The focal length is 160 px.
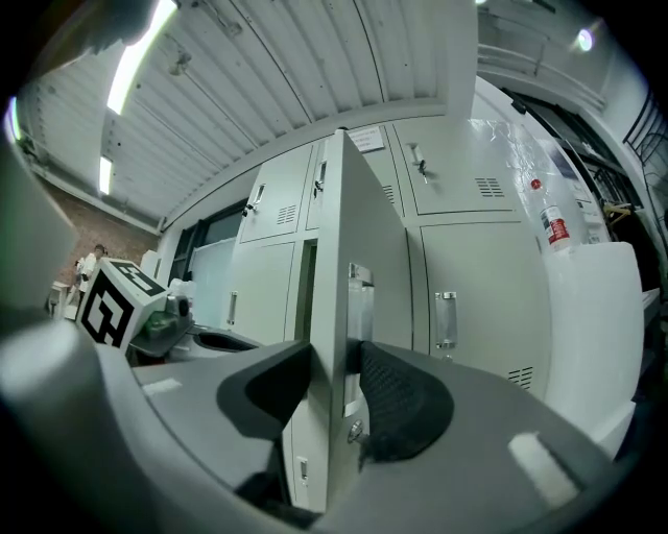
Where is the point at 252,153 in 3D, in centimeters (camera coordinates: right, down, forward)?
(-102.6, -134.9, 154.8)

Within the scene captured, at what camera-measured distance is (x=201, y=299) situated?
1.81m

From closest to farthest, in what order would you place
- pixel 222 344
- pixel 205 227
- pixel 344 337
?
pixel 344 337 < pixel 222 344 < pixel 205 227

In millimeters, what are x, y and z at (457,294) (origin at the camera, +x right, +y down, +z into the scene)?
(232, 57, 259)

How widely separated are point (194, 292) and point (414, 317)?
6.157 feet

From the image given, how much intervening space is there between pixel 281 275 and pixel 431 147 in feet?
1.89

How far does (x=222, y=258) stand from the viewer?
6.031 ft

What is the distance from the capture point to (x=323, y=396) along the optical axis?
0.287 ft

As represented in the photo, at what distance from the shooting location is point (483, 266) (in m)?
0.25

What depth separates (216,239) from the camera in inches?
85.07

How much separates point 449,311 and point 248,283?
20.54 inches

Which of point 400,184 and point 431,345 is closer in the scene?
point 431,345

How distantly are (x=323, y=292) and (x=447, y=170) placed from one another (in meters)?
0.46

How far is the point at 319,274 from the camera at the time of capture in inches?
4.30

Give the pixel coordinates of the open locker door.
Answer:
(371,231)

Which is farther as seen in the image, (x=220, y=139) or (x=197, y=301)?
(x=197, y=301)

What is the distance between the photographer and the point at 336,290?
104mm

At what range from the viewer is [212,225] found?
239.4 centimetres
